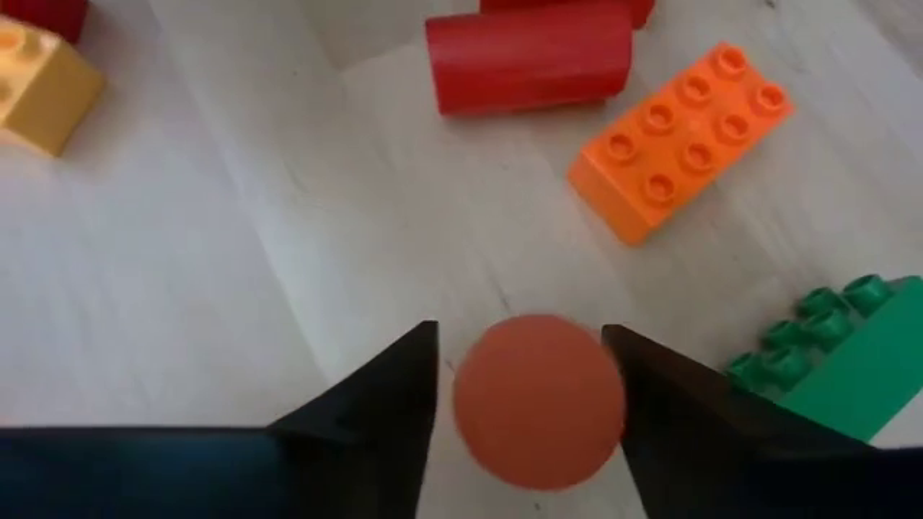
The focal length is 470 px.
- Please state how far the orange brick near <678, 137> has to travel left/right, up/down and forward/back, in directions relative to the camera, to get to the red round block near <537, 401>.
- 5.1 centimetres to the left, 6.0 centimetres down, 6.0 centimetres back
- Should the green brick near <835, 359> go left or right if it is to be horizontally centred in this photo?
- left
- Against the red round block near <537, 401>, is the red cylinder farther from or nearer to the camera? Reply farther or closer.
- farther
- For the red cylinder to end up at the orange brick near <678, 137>, does it shift right or left?
- right
- Based on the photo, is the orange brick near <678, 137> too wide to grip with fingers that open to 2 centimetres? Return a boolean.
- true
- In the image, is the red round block near <537, 401> up or down from the red cylinder?
- down
